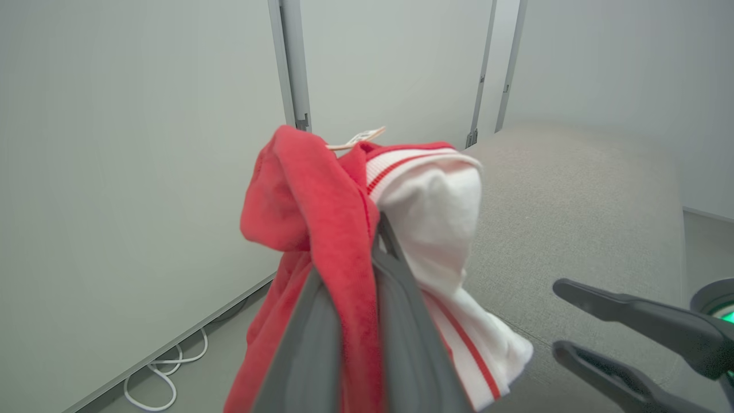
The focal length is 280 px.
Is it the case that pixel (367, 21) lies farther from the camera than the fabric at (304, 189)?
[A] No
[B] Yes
B
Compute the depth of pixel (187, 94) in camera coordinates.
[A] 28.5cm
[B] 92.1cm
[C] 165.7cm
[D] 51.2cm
D
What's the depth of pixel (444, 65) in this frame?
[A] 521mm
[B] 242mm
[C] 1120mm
C
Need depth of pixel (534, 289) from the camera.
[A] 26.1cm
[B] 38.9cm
B
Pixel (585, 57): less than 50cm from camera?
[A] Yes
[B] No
B
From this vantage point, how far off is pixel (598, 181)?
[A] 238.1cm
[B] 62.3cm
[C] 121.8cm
B
